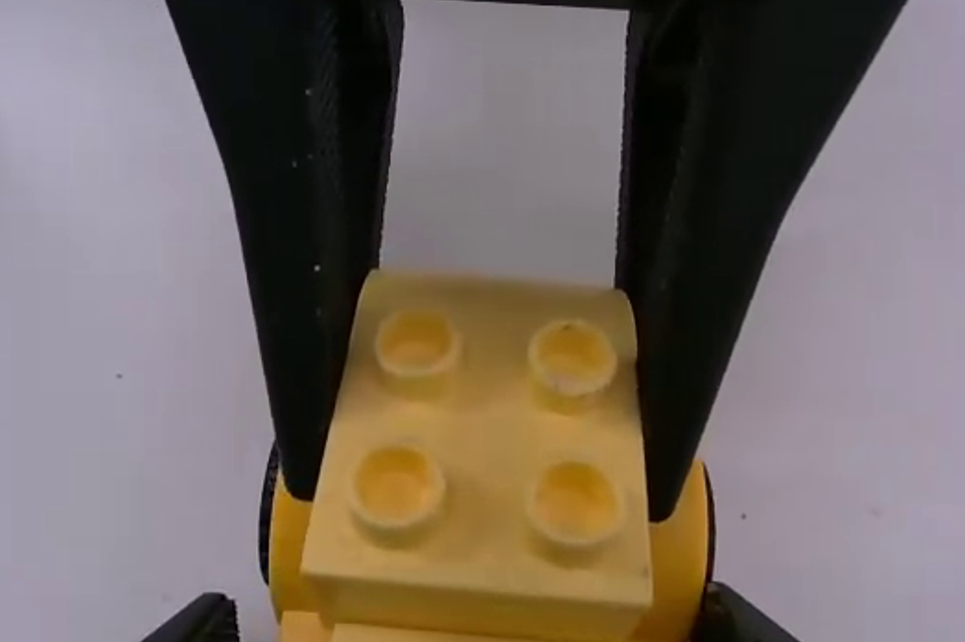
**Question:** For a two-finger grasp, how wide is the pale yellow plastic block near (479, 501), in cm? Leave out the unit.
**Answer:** 3.2

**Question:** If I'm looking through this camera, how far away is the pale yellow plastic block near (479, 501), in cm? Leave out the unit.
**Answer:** 7.0

